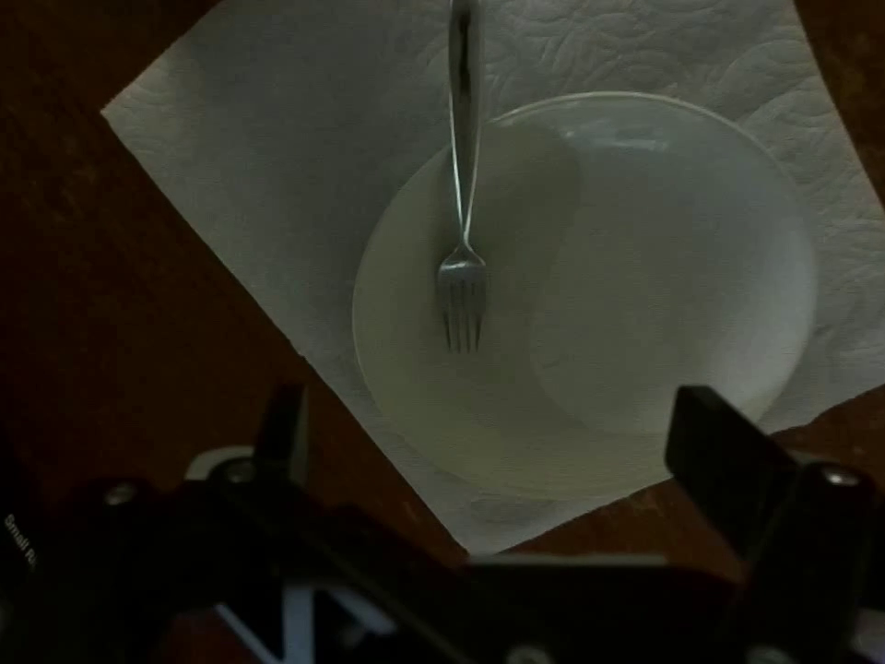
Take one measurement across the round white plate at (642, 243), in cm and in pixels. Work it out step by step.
True span ≈ 21.6 cm
Edge pixels: (389, 419), (779, 169)
Span in pixels = √((779 − 389)² + (419 − 169)²) = 463 px
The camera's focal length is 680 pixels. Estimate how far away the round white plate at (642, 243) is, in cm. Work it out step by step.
Depth = focal length × true span / span in pixels = 680 × 21.6 / 463 = 31.7 cm
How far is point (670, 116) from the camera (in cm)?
28.5
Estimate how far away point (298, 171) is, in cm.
33.4
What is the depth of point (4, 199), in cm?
35.8
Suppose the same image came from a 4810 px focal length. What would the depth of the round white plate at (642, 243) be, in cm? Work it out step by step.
Depth = focal length × true span / span in pixels = 4810 × 21.6 / 463 = 224.4 cm
